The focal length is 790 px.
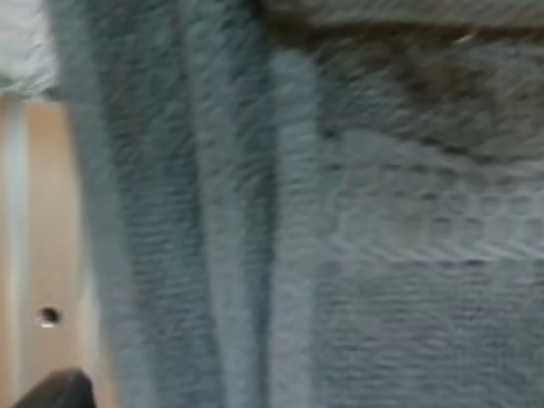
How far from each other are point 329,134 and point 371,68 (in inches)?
0.66

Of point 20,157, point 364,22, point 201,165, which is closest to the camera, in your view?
point 364,22

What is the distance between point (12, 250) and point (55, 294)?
0.053ft

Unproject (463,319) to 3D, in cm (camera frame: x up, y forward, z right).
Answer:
(-2.5, 17.2, 4.1)

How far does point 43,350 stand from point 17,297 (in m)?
0.018

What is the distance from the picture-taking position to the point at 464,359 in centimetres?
17.6

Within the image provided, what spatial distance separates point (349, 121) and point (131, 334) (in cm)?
7.8

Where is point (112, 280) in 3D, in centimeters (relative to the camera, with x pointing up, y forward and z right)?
(-1.8, 19.0, -3.8)

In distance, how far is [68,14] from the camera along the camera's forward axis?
16.8 cm

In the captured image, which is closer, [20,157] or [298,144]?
[298,144]

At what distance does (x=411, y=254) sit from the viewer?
0.167m

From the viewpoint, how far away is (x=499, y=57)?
0.475 ft

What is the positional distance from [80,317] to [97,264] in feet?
0.103

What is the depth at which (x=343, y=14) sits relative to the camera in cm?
14.7

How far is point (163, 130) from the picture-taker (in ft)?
0.556

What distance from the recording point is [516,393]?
177mm

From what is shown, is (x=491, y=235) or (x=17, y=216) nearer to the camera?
(x=491, y=235)

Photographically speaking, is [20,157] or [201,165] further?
[20,157]

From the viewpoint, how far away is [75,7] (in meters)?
0.167

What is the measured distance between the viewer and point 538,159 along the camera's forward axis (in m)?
0.155

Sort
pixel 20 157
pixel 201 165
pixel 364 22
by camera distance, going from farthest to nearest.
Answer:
pixel 20 157 → pixel 201 165 → pixel 364 22

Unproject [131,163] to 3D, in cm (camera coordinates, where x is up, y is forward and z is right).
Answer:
(0.9, 17.4, -3.1)
